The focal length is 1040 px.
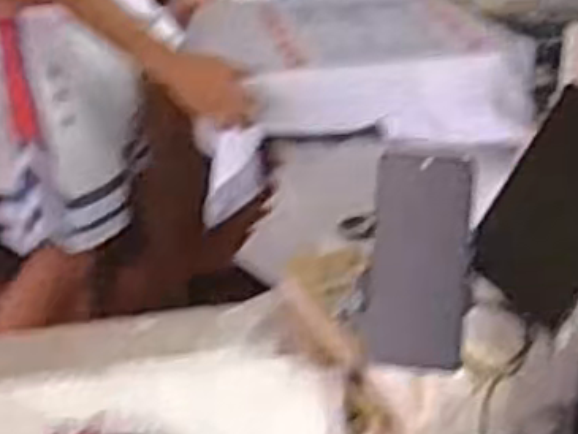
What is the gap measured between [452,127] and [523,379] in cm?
77.0

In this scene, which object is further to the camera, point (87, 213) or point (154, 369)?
point (87, 213)

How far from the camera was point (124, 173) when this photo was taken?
2.082 metres

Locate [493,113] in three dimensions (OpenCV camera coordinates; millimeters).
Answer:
(355, -180, 1789)

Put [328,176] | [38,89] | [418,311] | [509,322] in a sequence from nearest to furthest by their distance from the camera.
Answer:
[418,311] < [509,322] < [328,176] < [38,89]

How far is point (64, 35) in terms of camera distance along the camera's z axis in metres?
1.806

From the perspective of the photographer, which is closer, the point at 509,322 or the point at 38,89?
the point at 509,322

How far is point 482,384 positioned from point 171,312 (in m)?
0.473

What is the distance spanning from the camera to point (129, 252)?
2.699m

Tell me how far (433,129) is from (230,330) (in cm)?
63.9

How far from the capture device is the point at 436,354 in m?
0.852

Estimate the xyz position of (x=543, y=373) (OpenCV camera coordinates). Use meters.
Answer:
(0.269, 0.165, 1.090)

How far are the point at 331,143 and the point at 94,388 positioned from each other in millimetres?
757

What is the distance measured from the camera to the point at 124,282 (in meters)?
2.714

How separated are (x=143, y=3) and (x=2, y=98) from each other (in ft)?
1.655

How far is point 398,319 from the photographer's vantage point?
862mm

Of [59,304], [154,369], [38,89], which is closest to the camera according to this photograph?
[154,369]

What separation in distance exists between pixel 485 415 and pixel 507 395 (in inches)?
2.31

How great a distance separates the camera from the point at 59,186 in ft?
6.404

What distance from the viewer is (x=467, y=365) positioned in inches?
41.59

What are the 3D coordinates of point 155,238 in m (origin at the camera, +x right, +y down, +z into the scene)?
(-0.343, 0.055, 2.722)

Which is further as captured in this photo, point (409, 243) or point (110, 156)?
point (110, 156)

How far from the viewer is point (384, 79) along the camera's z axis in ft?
5.855
